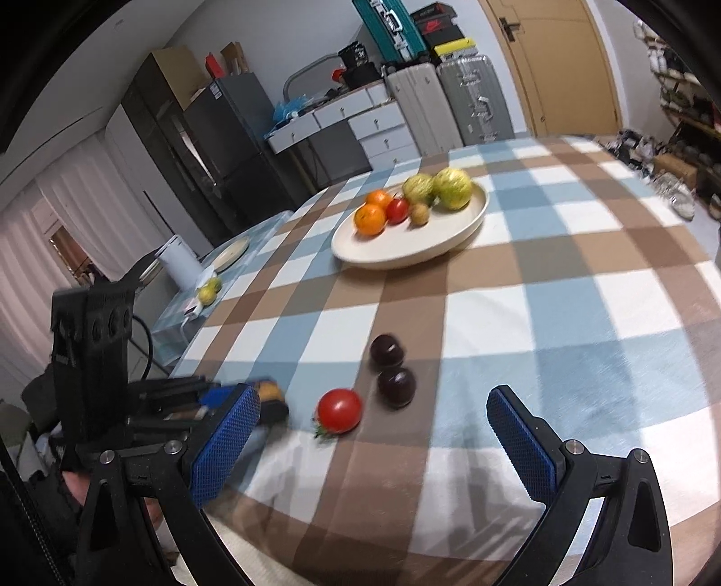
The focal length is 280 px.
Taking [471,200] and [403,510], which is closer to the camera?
[403,510]

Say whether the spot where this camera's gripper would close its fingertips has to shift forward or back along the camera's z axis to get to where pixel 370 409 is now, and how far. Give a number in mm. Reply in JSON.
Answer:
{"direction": "forward", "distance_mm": 61}

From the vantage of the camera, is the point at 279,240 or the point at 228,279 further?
the point at 228,279

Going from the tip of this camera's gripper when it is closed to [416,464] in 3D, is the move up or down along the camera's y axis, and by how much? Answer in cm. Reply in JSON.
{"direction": "down", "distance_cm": 5.6}

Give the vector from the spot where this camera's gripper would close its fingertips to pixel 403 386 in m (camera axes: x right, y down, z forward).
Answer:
(0.018, 0.012, 0.046)

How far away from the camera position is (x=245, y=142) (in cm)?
182.5

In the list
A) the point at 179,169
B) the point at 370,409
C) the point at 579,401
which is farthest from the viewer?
the point at 179,169

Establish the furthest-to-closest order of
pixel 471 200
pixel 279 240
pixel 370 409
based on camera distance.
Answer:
pixel 279 240 > pixel 471 200 > pixel 370 409

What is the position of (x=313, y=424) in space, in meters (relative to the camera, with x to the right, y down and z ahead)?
(-0.047, 0.087, 0.198)

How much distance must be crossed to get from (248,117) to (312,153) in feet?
2.48

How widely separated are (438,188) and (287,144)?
204.3cm

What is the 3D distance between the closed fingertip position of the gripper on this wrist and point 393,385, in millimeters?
49

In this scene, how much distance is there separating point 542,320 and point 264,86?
2.98 metres

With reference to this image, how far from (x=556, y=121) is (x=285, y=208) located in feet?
8.71

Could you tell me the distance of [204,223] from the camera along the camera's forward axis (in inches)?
109.05

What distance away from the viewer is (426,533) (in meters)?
0.11

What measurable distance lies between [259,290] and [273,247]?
0.17 m

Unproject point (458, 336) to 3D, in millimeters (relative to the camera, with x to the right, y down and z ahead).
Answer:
(64, 19, 202)

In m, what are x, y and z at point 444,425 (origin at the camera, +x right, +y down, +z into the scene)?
(0.044, 0.071, 0.160)

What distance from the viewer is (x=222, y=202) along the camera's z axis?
245.3 cm

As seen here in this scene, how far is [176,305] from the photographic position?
3.285 ft

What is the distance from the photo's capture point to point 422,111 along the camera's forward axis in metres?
1.47

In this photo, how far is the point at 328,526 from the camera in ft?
0.45

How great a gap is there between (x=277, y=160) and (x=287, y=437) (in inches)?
96.07

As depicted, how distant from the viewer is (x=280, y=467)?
179mm

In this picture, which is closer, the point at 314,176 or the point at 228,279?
the point at 228,279

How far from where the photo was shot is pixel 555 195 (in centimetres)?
27.5
